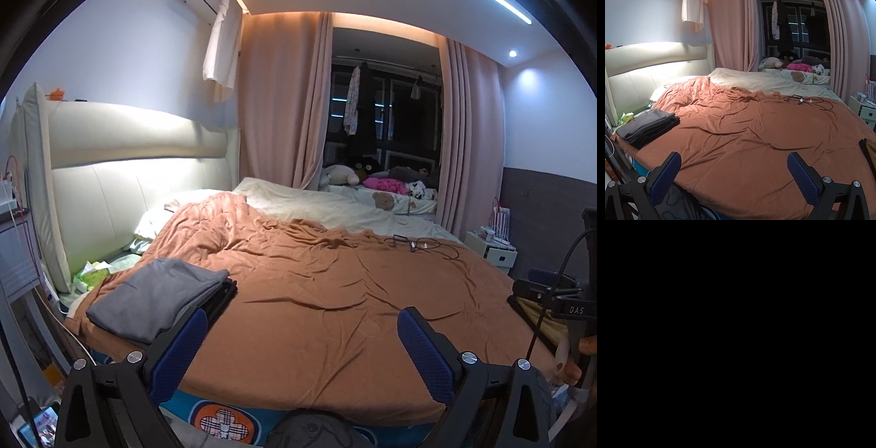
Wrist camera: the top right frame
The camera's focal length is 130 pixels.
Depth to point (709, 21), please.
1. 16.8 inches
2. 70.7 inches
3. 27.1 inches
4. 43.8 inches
2

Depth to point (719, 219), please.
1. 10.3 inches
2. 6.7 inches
1

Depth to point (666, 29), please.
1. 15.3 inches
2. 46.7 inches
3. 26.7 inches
2

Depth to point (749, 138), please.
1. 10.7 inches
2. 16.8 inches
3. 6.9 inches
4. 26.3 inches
2

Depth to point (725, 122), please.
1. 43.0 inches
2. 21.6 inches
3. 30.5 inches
2

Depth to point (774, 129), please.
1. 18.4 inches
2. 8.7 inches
1

